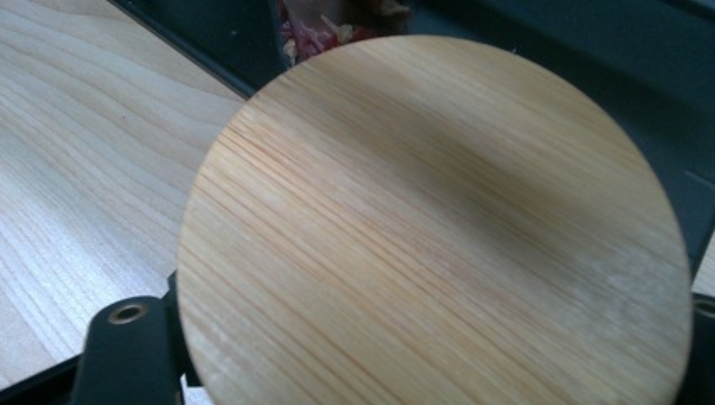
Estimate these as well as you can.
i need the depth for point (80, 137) Close to 6.6 inches.
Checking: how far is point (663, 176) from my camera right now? Depth: 6.2 inches.
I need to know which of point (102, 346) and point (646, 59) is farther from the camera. I think point (646, 59).
